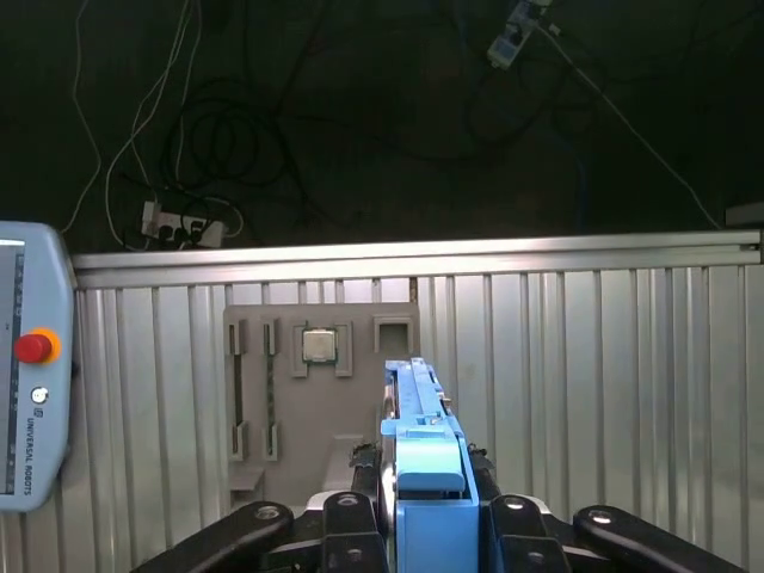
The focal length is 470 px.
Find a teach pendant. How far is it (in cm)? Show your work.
Position in the image: (24, 382)
Edges: (37, 223), (37, 506)
Size in pixels = 506 - 223 = 283 px
Physical size ≈ 28.8 cm
Distance from the camera = focal length * physical size / size in pixels = 470 * 28.8 / 283 = 47.8 cm
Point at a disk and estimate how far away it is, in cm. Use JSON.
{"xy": [421, 449], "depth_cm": 12.4}
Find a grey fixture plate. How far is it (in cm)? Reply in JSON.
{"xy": [358, 405], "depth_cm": 50.1}
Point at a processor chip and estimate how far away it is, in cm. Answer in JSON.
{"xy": [316, 346], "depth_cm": 48.7}
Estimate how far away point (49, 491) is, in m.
0.483
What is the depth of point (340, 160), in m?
1.318
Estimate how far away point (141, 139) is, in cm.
133.7
